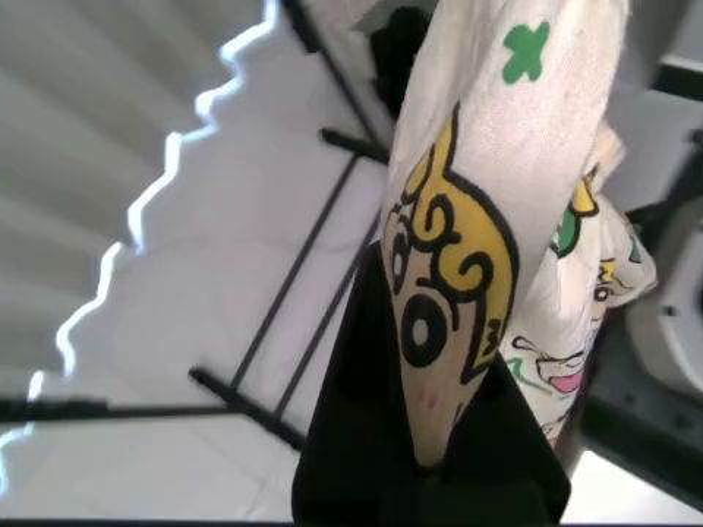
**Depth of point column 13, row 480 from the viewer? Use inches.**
51 in.

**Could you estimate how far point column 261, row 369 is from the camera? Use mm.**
1183 mm.

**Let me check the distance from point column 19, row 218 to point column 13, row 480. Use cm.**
73 cm.

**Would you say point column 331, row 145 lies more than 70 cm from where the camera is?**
Yes.

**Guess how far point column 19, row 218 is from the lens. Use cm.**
109 cm.

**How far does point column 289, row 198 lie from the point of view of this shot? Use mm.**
1303 mm.

